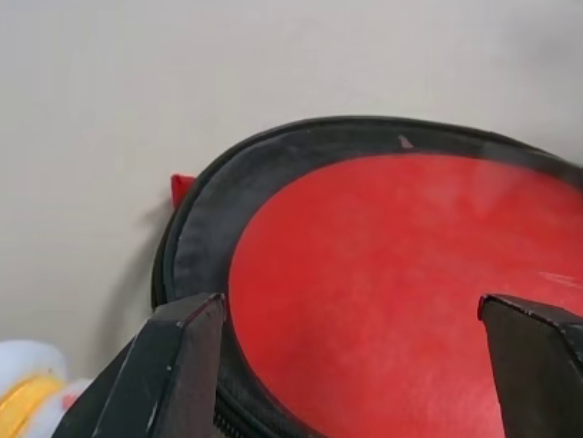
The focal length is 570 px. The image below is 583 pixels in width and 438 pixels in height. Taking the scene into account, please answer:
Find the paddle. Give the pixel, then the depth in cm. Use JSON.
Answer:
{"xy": [406, 298], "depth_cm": 17.5}

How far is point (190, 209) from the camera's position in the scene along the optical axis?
0.190 metres

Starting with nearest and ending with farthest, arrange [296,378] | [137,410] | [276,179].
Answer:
[137,410] → [296,378] → [276,179]

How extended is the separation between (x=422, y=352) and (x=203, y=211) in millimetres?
85

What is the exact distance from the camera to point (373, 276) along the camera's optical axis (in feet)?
0.587

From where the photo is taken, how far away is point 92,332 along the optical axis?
0.181 meters

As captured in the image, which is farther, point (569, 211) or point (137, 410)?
point (569, 211)

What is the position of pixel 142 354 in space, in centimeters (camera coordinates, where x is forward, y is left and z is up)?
(7.2, 1.9, -1.7)

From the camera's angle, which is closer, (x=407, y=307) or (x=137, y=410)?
(x=137, y=410)

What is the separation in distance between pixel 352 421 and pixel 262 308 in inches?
1.70

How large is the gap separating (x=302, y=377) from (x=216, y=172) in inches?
3.32

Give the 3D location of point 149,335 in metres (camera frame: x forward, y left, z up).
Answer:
(0.075, 0.019, -0.016)

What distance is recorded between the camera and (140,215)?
0.218 m

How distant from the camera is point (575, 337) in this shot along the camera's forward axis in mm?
73

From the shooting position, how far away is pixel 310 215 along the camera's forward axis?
197mm

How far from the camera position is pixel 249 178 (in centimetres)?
20.6

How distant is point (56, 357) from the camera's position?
14.7 cm
